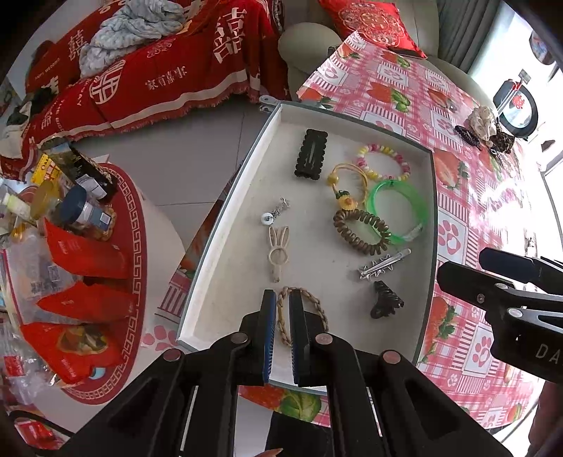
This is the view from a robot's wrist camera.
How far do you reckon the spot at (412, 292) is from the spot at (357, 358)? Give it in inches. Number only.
6.6
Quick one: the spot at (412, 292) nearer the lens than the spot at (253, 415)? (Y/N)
Y
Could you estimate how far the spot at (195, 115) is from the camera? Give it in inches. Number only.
38.3
